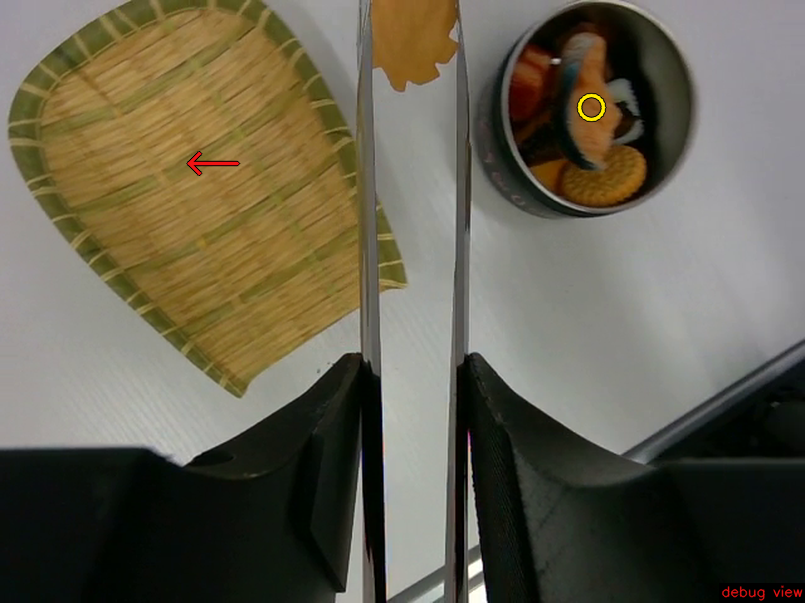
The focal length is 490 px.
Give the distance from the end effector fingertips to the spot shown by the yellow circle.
roughly 20.3 centimeters
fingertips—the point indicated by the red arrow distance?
roughly 22.7 centimeters
